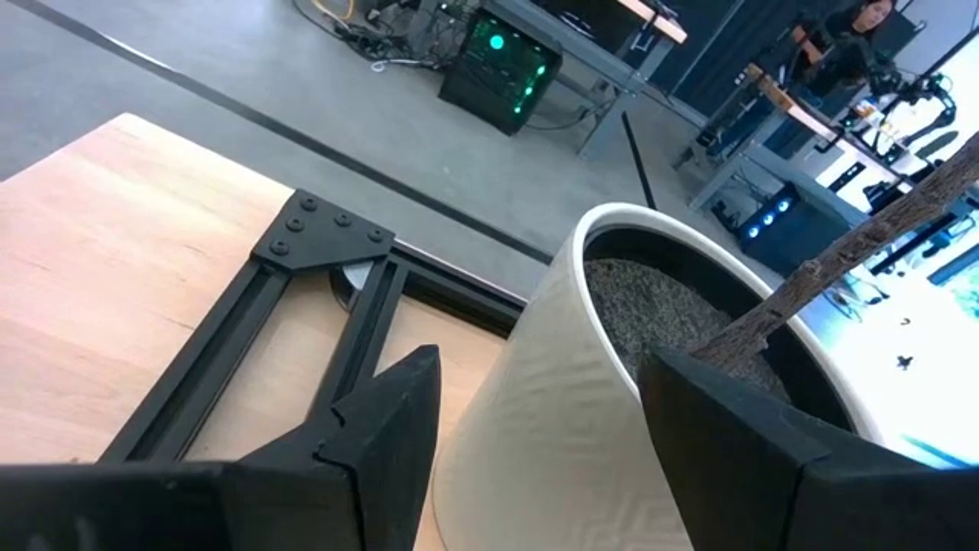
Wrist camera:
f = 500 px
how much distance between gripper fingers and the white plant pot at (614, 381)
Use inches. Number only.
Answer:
0.9
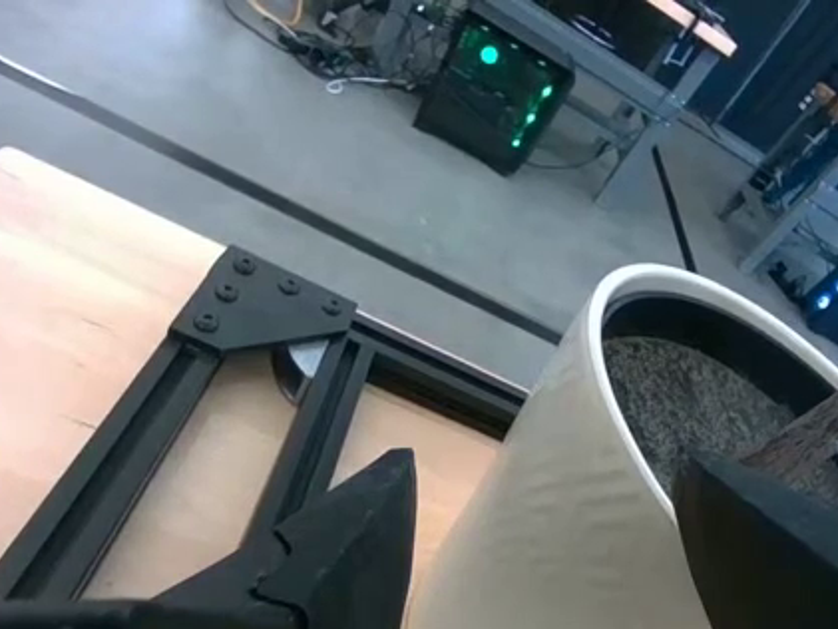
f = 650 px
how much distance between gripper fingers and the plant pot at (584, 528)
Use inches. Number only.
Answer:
1.2
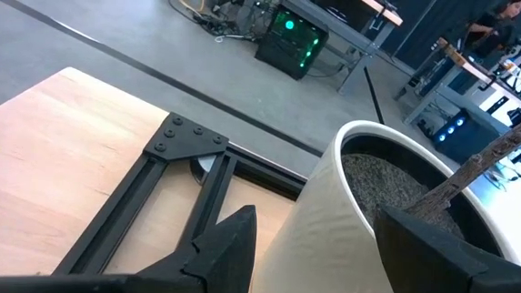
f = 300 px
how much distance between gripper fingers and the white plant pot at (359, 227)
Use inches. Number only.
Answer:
0.9
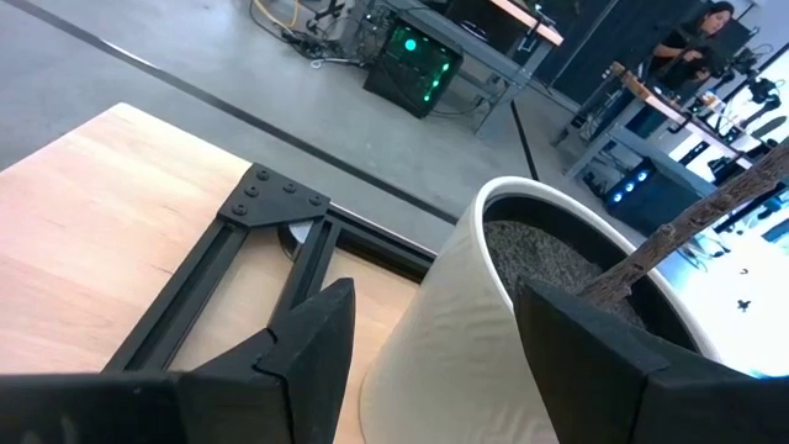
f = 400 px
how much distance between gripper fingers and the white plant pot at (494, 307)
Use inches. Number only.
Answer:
1.1
